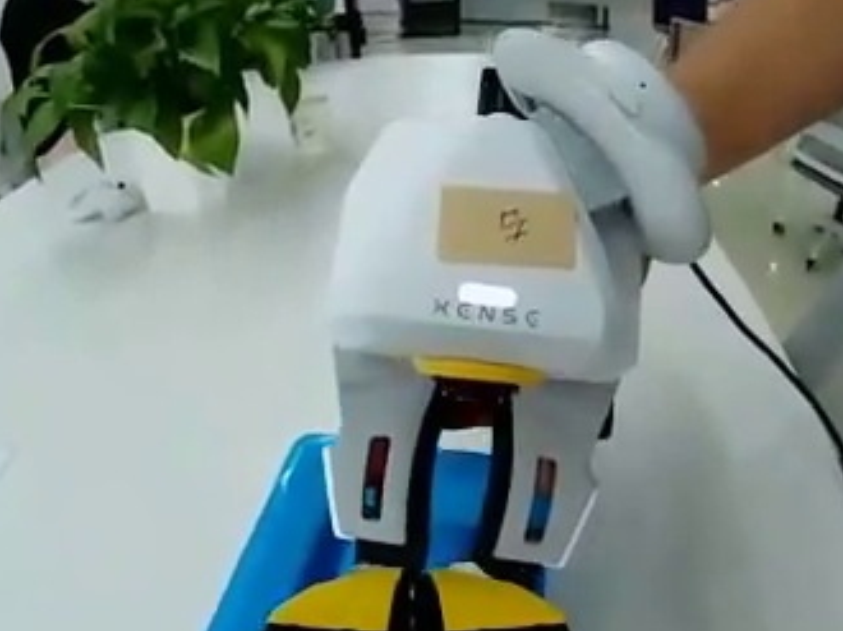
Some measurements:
Query: How long does the tan sticker measure from end to end?
Result: Maybe 2.5 cm.
Query: The tan sticker vs the blue plastic container, which is nearer the lens?
Result: The tan sticker sits closer.
